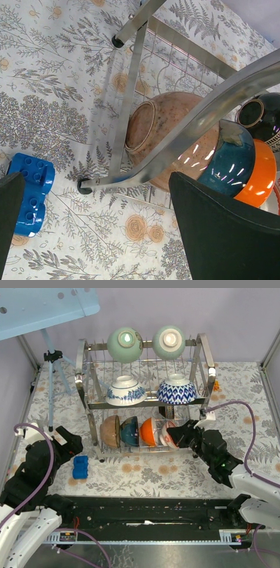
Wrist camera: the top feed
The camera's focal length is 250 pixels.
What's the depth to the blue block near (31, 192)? Approximately 11.1 in
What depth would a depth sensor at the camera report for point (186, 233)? Approximately 4.9 in
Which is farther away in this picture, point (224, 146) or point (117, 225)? Point (117, 225)
